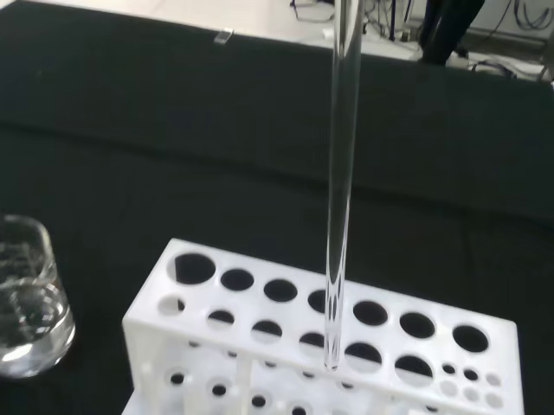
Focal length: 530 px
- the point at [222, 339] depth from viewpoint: 30.0 centimeters
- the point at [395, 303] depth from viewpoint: 32.9 centimeters
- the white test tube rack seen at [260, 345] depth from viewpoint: 29.9 centimeters
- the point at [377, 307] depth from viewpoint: 33.2 centimeters
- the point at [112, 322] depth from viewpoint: 40.7 centimeters
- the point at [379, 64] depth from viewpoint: 77.5 centimeters
